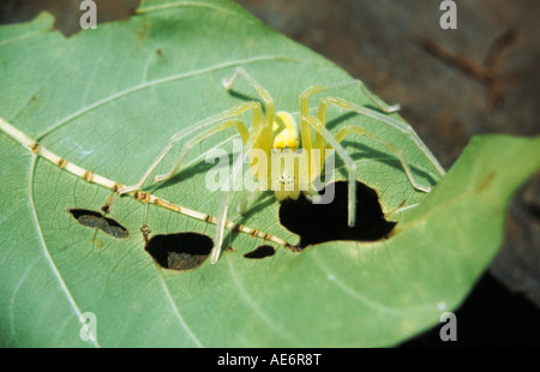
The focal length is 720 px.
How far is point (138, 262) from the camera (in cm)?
7.9
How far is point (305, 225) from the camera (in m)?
0.084
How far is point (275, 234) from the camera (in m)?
0.081
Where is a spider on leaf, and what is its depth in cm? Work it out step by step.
Position in the image: (291, 144)
Edge pixels: (120, 192), (415, 135)
Size in the image = √((415 − 120)² + (192 − 135)²) = 300 px
Physical size ≈ 3.7 cm
Distance = focal length × physical size ÷ size in the image = 720 × 3.7 ÷ 300 = 8.9 cm
